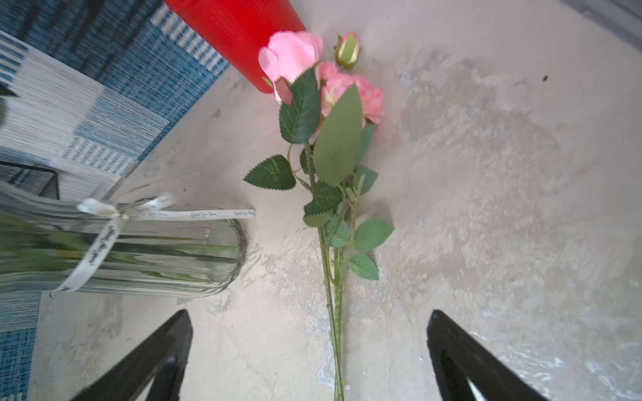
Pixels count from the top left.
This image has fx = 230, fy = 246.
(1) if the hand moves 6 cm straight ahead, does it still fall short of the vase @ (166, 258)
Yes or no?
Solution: yes
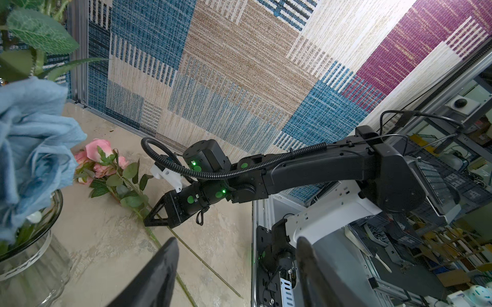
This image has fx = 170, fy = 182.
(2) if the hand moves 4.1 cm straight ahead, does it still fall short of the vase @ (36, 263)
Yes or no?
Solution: yes
